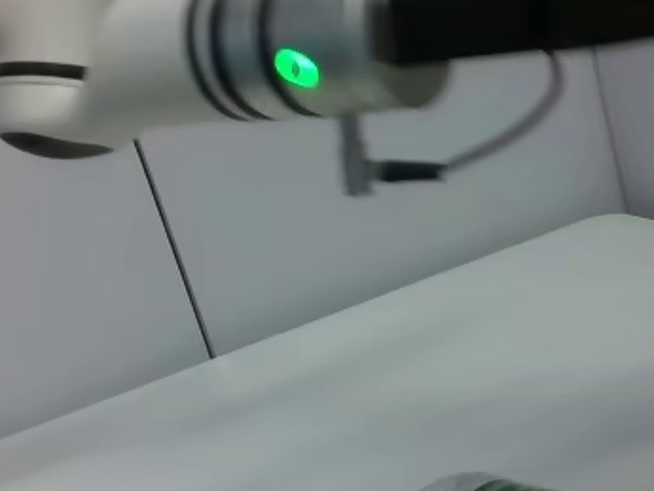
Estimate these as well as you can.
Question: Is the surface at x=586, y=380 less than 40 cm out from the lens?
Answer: No.

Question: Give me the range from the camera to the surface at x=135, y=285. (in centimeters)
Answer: 85.2 cm.

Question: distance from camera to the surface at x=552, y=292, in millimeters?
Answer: 780 mm.

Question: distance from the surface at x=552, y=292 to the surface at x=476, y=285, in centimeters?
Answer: 8.0 cm.

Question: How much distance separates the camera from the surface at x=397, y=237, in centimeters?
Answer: 89.7 cm.

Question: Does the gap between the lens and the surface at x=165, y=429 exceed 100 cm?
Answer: No.

